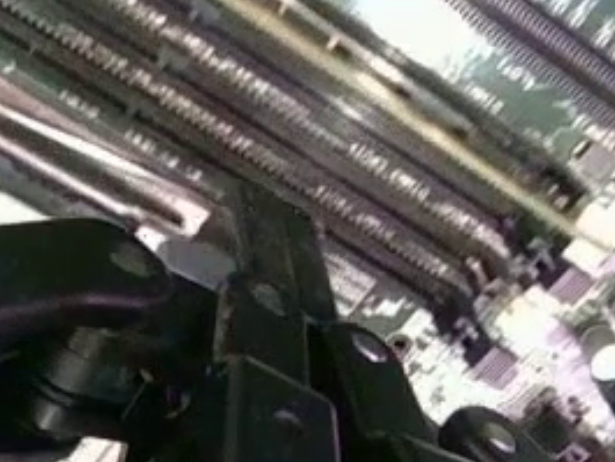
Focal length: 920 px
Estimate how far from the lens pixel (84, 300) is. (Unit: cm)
10.0 cm
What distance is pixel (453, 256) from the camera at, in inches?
7.1 in
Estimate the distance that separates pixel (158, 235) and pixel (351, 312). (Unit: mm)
43 mm
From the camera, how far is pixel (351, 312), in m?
0.190 m
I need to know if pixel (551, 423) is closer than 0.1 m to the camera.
nope
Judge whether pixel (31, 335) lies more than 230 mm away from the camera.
nope
